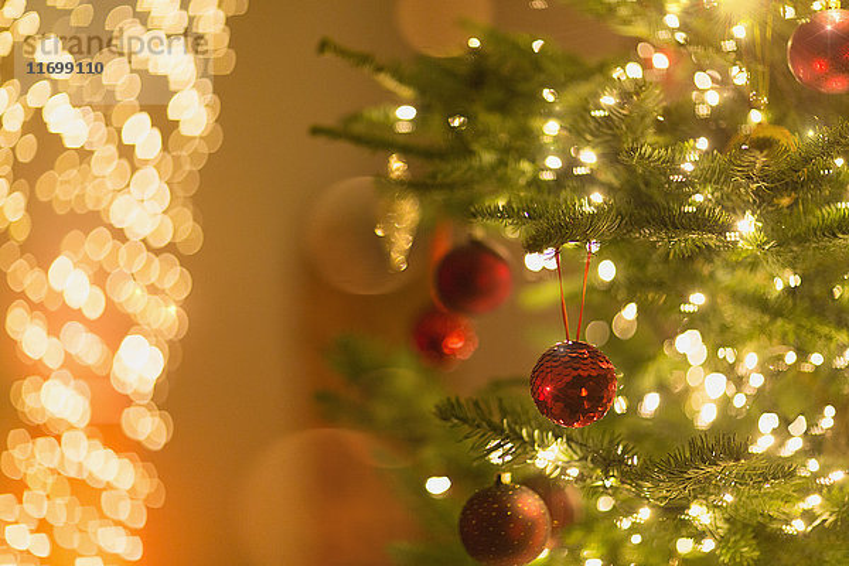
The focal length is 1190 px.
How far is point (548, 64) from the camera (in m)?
1.058
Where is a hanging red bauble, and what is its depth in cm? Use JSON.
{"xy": [573, 384], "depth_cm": 81.7}
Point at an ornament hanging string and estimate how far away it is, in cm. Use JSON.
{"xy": [585, 287], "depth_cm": 89.4}
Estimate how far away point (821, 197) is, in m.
0.836
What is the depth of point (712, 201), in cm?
81.8
